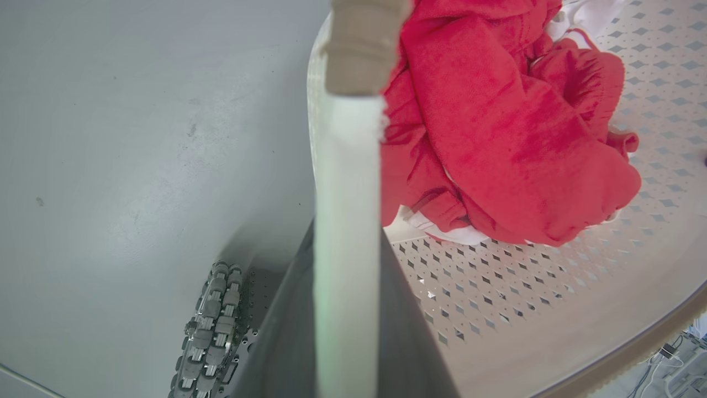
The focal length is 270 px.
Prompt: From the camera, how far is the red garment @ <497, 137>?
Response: about 19.9 centimeters

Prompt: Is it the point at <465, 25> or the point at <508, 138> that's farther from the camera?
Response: the point at <508, 138>

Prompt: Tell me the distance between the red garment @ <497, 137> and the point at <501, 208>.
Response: about 5.7 centimeters

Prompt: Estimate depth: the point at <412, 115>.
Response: about 19.8 centimeters

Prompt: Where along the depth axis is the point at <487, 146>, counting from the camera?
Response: about 20.1 centimeters

